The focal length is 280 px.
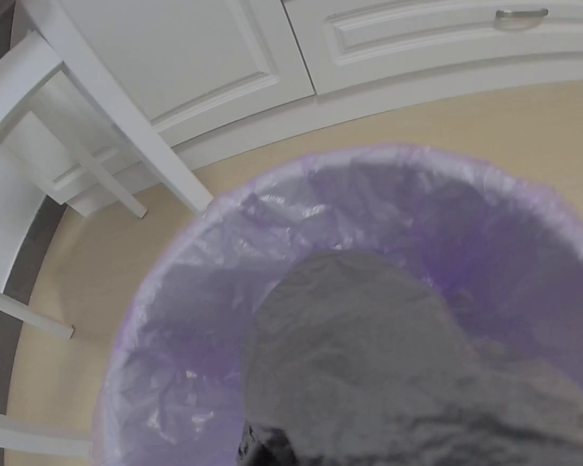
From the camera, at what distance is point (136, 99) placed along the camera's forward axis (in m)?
0.48

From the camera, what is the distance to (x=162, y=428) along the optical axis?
0.403ft

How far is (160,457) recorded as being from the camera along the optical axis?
0.11m

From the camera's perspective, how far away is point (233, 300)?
158mm

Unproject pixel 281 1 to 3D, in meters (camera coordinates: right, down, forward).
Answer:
(-0.026, -0.353, 0.349)

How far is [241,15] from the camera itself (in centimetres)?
36.3

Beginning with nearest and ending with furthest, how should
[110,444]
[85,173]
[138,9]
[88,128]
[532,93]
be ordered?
[110,444]
[138,9]
[532,93]
[88,128]
[85,173]

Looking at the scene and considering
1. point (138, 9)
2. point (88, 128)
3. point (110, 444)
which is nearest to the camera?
point (110, 444)

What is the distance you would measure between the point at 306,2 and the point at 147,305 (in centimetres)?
44.9

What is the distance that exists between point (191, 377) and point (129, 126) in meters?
0.22

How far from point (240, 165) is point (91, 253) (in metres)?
0.47

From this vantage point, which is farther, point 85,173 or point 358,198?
point 85,173

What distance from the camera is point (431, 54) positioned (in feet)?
1.31

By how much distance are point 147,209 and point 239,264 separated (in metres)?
0.59

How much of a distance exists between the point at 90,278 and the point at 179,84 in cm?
49.6

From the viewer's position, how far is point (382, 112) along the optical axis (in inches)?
20.45

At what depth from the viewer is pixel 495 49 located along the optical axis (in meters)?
0.37

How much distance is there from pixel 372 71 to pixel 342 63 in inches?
2.22

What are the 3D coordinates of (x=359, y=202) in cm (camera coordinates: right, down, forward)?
(3.6, -1.6, 14.2)

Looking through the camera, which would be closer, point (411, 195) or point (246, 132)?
point (411, 195)

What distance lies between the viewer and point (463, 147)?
40.1 centimetres

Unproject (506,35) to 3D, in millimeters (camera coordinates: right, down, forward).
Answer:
(373, -362, 338)

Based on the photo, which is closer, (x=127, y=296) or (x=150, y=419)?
(x=150, y=419)
